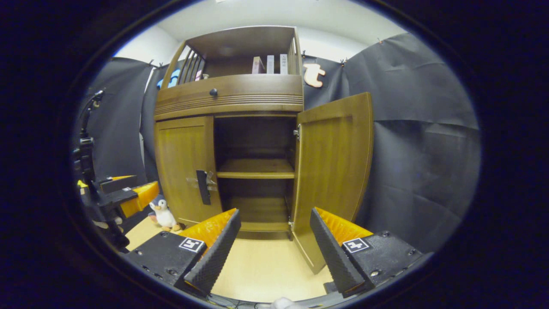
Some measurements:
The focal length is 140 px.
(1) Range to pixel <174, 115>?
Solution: Approx. 37.0 centimeters.
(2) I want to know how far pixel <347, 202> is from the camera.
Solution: Approx. 19.2 centimeters.
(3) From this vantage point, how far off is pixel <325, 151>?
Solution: Approx. 27.2 centimeters.
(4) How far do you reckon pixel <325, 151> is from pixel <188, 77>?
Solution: Approx. 78.7 centimeters.
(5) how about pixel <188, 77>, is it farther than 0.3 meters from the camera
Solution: Yep.
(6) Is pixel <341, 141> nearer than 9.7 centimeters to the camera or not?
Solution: Nope.
